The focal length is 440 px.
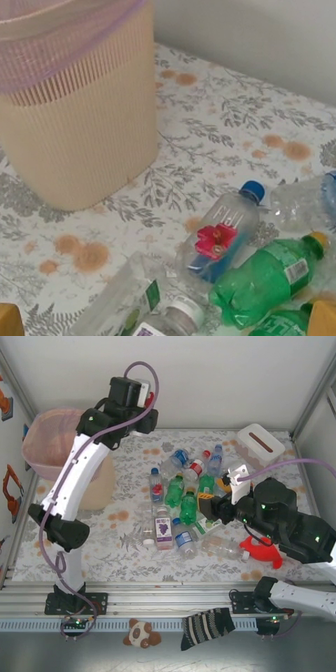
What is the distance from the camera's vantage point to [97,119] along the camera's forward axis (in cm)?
52.1

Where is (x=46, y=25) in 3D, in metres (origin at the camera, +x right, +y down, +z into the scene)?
(-0.113, -0.133, 0.402)

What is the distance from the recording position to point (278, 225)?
56.2cm

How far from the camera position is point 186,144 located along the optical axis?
694 millimetres

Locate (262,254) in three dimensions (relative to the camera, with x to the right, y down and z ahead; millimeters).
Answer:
(104, 95, 482)

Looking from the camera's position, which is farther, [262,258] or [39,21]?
[262,258]

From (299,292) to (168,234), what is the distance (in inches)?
6.93

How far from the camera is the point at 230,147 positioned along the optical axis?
2.235 feet

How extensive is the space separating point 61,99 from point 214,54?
1.655 ft

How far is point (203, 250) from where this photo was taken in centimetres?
48.6

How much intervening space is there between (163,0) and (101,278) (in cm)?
61.8

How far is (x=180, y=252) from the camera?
1.678 feet

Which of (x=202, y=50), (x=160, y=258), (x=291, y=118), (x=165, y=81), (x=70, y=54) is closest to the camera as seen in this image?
(x=70, y=54)

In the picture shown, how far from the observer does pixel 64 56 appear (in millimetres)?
438

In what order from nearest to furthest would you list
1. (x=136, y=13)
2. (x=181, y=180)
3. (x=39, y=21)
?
(x=39, y=21)
(x=136, y=13)
(x=181, y=180)

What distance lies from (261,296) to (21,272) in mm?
301

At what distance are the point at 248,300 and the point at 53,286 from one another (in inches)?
9.51

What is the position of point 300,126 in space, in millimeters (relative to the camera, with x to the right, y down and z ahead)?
(213, -67, 700)

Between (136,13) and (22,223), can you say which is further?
(22,223)

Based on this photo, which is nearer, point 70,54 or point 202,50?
point 70,54

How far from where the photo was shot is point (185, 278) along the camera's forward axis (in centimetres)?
52.7

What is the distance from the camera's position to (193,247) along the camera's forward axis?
19.48 inches

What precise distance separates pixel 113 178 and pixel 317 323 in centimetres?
53.4
